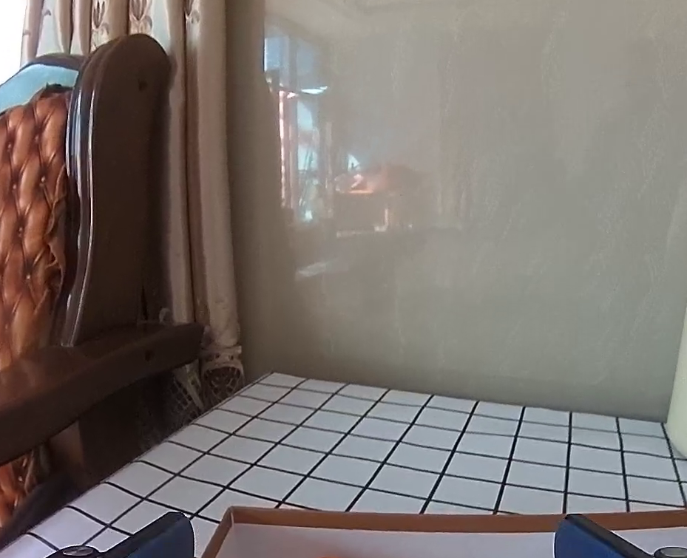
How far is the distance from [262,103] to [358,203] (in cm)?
17.5

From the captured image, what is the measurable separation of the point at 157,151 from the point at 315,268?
0.775 feet

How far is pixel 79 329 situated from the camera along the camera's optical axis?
515 mm

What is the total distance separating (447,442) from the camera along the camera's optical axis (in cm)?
45.1

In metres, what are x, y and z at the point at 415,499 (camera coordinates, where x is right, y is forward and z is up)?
(0.050, 0.362, -0.153)

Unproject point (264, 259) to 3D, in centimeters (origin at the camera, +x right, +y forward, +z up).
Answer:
(-9.5, 66.9, 2.5)

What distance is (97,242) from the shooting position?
0.537 m

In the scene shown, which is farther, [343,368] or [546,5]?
[343,368]

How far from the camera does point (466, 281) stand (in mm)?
575

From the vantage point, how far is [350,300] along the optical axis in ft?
2.069

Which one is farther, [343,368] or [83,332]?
[343,368]

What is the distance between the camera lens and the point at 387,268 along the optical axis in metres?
0.609

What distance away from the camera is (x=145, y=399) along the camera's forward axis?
1.874ft

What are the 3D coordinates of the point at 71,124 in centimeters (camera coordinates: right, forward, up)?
(-28.9, 53.0, 17.7)

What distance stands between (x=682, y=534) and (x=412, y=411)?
0.301 m

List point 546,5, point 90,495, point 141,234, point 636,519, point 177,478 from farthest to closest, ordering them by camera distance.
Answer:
1. point 141,234
2. point 546,5
3. point 177,478
4. point 90,495
5. point 636,519

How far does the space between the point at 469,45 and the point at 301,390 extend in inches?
16.14

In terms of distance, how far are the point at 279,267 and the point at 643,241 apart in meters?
0.409

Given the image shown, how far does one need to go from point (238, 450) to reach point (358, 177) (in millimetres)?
321

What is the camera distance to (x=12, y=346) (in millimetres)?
517

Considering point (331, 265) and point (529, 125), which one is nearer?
point (529, 125)

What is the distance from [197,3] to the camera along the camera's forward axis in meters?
0.591

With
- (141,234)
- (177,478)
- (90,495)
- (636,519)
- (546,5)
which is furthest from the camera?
(141,234)
